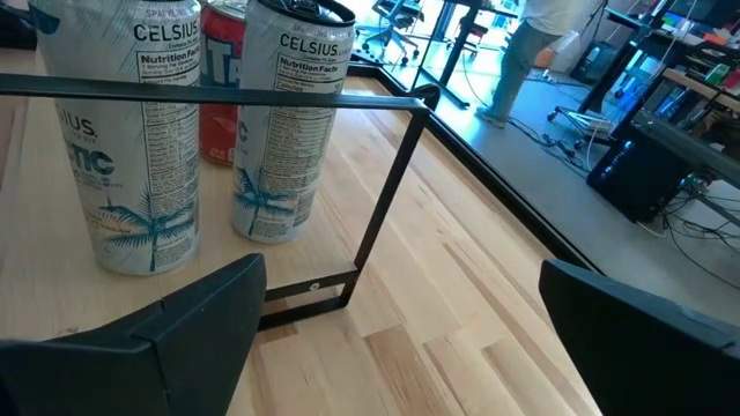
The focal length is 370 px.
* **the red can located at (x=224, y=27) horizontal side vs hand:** Left.
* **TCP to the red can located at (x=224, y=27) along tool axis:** 18cm.
